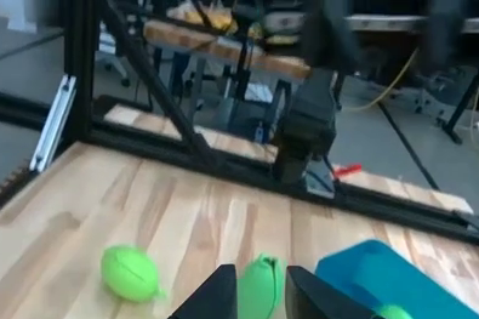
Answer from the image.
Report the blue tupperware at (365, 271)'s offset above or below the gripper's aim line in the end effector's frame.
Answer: down by 0.191 meters
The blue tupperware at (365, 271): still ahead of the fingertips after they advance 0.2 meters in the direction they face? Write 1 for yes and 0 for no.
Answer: 1
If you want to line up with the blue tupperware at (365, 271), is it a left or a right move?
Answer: right
